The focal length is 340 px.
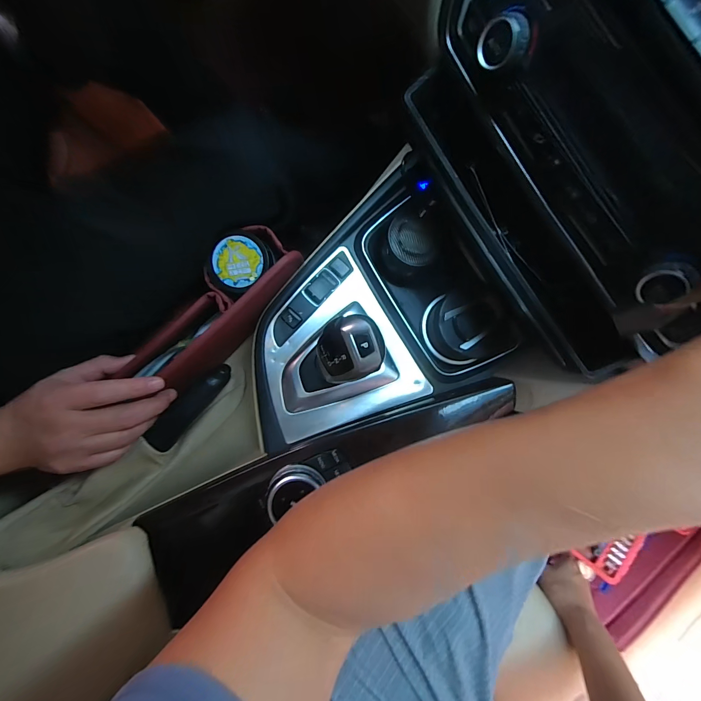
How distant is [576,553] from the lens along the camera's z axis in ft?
2.184

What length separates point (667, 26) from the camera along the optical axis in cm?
14.8

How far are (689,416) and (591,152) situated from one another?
15.4 cm

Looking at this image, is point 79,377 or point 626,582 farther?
point 626,582

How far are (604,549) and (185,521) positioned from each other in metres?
0.763

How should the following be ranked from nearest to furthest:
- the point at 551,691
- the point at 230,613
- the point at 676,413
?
1. the point at 676,413
2. the point at 230,613
3. the point at 551,691

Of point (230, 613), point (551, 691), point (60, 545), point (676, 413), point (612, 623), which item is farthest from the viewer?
point (612, 623)

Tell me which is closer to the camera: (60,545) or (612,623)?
(60,545)

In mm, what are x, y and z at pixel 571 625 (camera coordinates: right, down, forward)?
(294, 366, 446)

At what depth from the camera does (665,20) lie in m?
0.148

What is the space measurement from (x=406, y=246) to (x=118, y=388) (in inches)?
11.83

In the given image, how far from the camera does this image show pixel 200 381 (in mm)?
361

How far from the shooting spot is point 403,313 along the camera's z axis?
1.254ft

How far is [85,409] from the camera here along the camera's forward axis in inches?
11.29

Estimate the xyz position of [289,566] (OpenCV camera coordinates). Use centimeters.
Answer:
(-3.3, 11.5, 17.8)

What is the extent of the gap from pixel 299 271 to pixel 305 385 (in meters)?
0.124

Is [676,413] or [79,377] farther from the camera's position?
[79,377]

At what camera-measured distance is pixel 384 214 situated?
14.23 inches

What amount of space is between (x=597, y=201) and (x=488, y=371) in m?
0.198

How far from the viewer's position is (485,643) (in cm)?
32.1

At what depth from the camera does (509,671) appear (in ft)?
1.524

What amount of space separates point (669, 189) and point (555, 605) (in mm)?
553

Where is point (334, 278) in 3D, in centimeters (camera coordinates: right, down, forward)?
(-1.7, -7.8, 36.5)
